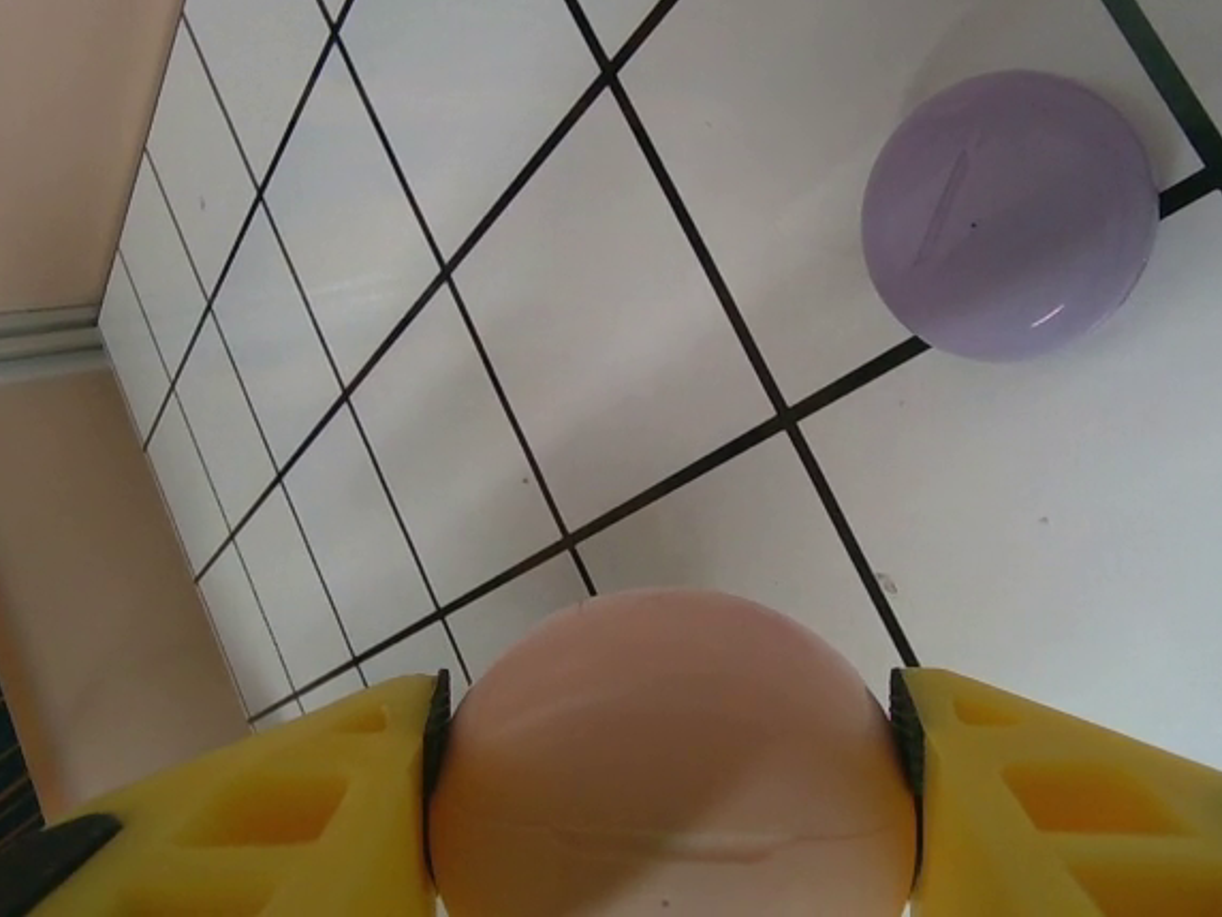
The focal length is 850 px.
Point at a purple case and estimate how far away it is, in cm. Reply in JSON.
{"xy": [1011, 212], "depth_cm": 13.8}
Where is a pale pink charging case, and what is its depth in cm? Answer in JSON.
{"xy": [671, 747], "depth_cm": 7.6}
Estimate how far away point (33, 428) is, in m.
0.61
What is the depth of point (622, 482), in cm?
24.8
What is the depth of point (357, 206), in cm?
31.7
